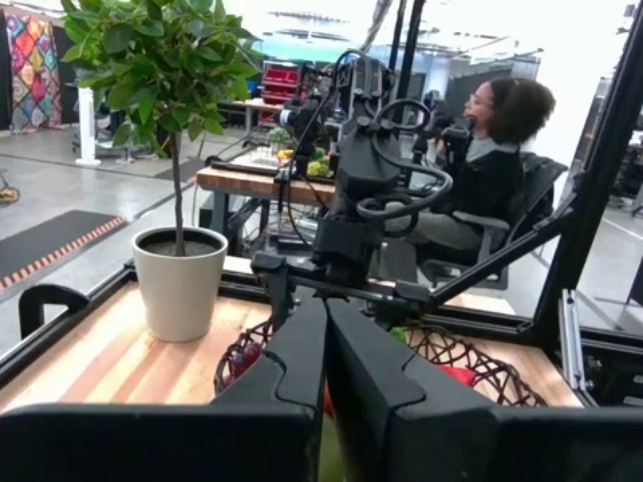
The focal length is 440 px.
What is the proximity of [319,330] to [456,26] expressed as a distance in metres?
5.313

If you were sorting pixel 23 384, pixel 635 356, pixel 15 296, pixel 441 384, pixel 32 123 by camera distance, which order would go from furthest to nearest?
pixel 32 123
pixel 15 296
pixel 635 356
pixel 23 384
pixel 441 384

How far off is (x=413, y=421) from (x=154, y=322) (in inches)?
24.32

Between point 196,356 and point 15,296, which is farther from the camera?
point 15,296

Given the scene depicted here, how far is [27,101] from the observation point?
17.119ft

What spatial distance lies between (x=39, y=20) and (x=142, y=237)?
20.643 feet

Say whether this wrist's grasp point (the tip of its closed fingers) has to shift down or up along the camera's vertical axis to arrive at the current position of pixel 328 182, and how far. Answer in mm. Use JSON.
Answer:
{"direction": "up", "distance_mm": 261}

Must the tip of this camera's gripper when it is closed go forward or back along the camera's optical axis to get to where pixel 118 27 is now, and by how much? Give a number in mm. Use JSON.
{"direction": "forward", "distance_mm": 314}

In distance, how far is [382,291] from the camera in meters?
0.468

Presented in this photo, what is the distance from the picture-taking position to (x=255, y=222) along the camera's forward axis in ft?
8.892

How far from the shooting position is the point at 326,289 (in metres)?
0.464

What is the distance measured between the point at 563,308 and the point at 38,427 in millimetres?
809

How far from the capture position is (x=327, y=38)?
15.720 ft

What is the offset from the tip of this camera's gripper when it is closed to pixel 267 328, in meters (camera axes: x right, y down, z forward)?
(-0.066, 0.082, 0.390)

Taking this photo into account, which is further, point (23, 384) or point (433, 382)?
point (23, 384)

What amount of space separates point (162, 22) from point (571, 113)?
16.461 ft

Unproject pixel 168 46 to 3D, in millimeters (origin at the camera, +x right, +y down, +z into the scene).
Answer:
(-161, -204, 444)

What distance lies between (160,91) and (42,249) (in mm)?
2885

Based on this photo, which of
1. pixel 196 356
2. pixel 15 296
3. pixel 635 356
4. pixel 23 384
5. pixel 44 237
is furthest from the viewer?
pixel 44 237

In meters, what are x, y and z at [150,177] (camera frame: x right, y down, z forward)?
(-2.007, -0.747, 4.963)

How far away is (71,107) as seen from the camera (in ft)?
19.659

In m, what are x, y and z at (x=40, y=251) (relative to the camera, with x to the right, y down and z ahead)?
(-1.873, 0.067, 2.755)

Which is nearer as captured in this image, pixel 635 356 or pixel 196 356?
pixel 196 356

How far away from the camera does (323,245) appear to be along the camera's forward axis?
461mm

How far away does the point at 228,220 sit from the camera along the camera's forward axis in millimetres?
2128

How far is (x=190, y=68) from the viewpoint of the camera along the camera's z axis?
1.521ft

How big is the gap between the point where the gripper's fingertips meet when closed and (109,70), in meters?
0.466
